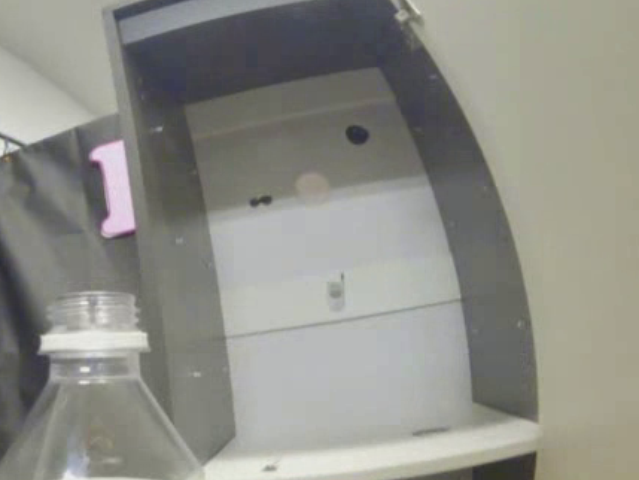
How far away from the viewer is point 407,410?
26.60 inches

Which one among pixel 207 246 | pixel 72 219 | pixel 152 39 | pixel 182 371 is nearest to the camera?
pixel 182 371

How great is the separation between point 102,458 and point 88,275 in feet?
3.72

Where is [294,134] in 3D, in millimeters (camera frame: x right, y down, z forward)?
(-32, -201, 813)

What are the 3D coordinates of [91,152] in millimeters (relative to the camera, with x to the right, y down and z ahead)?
(-631, -302, 1243)

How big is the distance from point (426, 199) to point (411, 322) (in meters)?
0.22

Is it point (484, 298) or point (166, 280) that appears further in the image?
point (484, 298)

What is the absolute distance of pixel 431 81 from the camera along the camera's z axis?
1.948ft

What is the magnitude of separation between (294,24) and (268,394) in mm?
608

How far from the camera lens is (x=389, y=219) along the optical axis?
0.77 m

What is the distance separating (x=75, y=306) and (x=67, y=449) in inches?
1.83

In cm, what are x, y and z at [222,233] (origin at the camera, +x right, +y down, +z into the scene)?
(-15.5, -1.2, 75.6)

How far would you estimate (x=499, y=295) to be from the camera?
55.1cm

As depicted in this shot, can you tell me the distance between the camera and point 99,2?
207.4cm

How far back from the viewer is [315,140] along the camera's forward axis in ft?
2.65

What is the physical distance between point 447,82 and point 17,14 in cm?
245.1

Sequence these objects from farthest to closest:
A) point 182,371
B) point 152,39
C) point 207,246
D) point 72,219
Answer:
point 72,219 → point 207,246 → point 152,39 → point 182,371

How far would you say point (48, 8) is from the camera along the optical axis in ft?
6.48

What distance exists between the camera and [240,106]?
32.78 inches

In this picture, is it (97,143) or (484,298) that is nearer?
(484,298)

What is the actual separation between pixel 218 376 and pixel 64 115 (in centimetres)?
253.4

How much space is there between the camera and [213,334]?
2.042ft

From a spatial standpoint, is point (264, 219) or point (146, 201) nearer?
point (146, 201)
